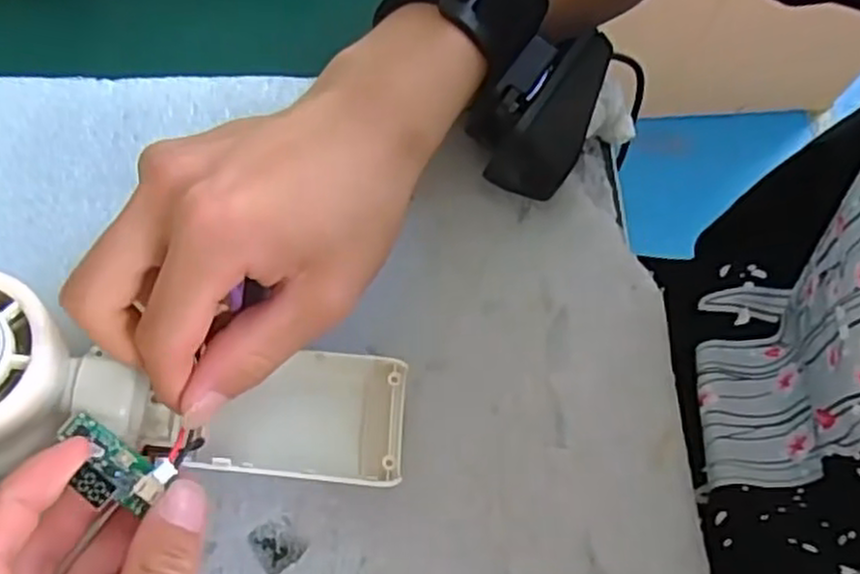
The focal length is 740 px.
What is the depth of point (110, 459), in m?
0.209
